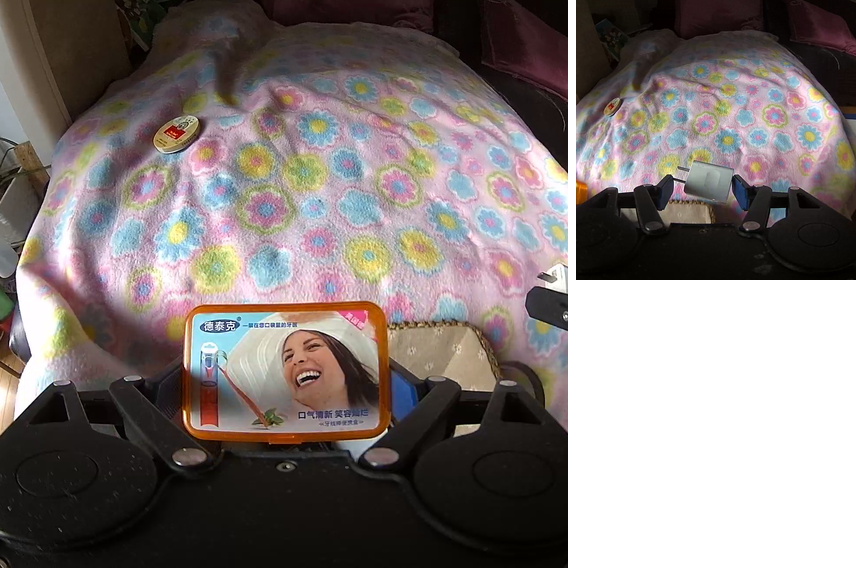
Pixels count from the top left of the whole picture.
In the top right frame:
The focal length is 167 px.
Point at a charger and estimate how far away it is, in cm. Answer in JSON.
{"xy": [709, 183], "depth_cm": 12.8}
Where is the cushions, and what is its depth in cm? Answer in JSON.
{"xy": [822, 28], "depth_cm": 73.1}
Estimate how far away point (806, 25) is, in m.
0.771
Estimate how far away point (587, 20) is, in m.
0.527
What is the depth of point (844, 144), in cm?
23.3
